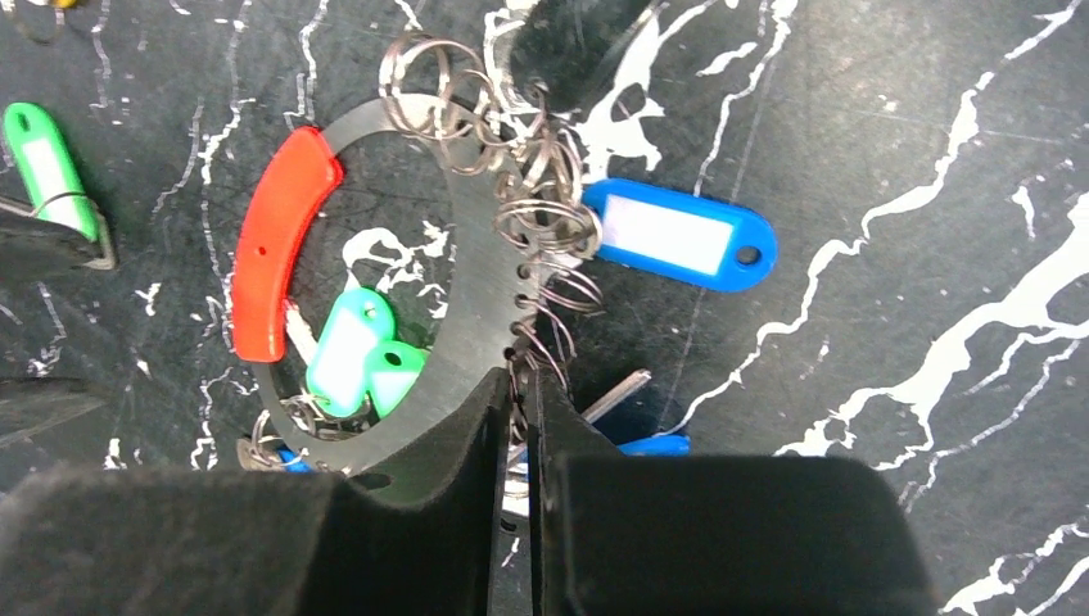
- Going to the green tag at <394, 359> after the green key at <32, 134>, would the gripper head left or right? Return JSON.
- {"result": "right"}
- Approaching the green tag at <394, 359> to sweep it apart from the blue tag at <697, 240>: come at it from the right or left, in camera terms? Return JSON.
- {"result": "right"}
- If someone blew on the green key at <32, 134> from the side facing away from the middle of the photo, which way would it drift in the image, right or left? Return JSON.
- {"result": "right"}
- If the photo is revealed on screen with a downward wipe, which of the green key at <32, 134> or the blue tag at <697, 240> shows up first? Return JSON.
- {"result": "the green key"}
